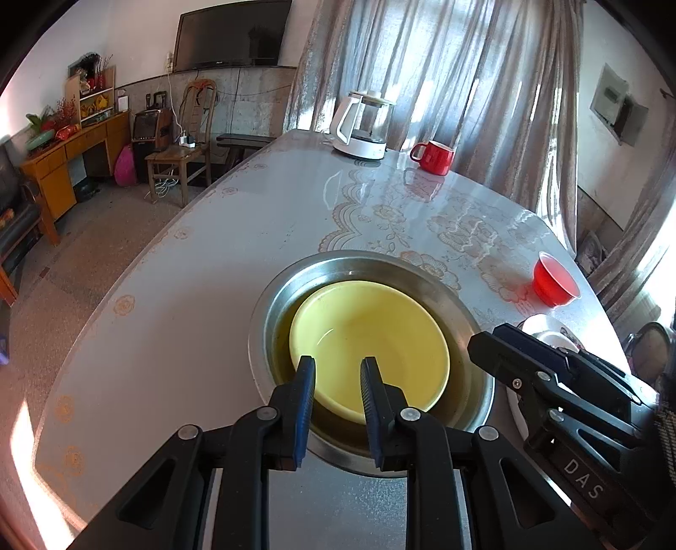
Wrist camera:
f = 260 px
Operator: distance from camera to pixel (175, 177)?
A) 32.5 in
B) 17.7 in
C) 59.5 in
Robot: C
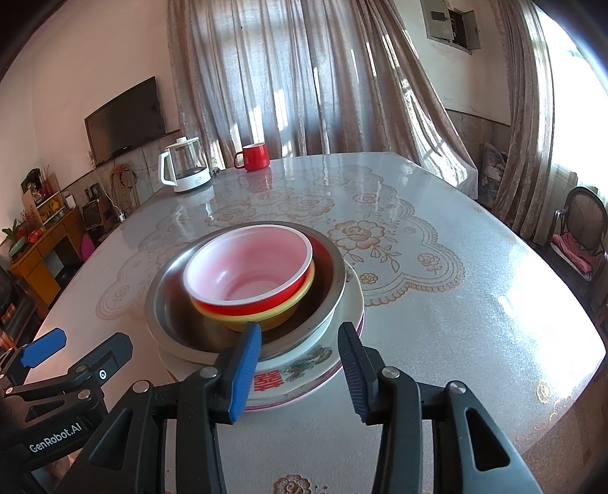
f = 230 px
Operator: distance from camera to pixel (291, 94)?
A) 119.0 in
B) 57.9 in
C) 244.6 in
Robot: B
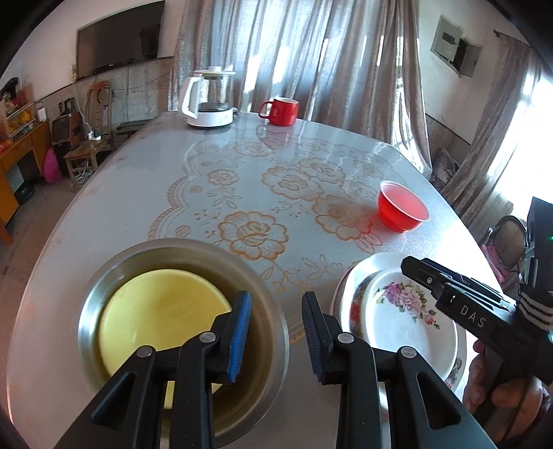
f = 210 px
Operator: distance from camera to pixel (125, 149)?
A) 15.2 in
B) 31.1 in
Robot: A
